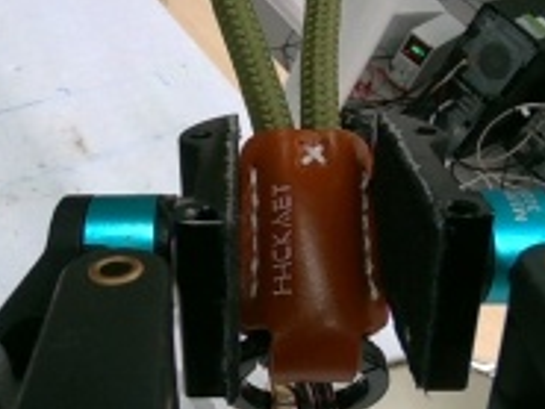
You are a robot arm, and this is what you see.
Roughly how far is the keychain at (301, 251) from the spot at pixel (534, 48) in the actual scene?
55.3 in
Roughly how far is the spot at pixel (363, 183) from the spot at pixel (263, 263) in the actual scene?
0.9 in
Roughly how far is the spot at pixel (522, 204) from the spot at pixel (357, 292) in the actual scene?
1.2 in
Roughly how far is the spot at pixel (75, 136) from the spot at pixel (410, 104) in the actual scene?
52.7 in
